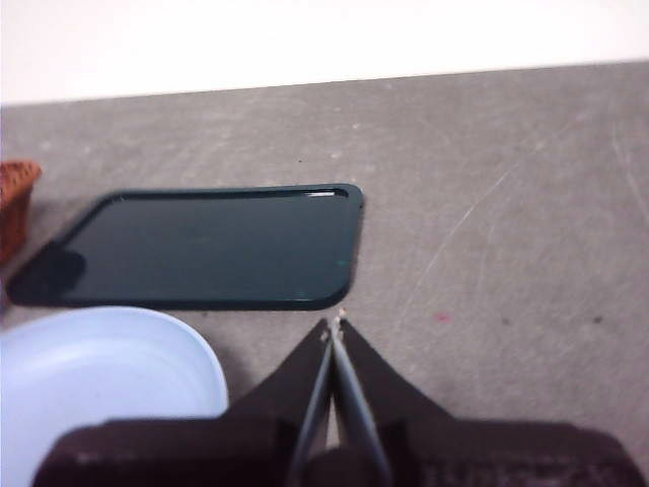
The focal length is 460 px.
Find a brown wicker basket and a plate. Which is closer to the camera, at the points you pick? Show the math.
Brown wicker basket: at (18, 175), depth ≈ 37.3 cm
Plate: at (91, 365), depth ≈ 28.7 cm
Comparison: 28.7 < 37.3
Answer: plate
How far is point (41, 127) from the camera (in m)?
0.688
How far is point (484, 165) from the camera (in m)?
0.444
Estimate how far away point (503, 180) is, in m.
0.417
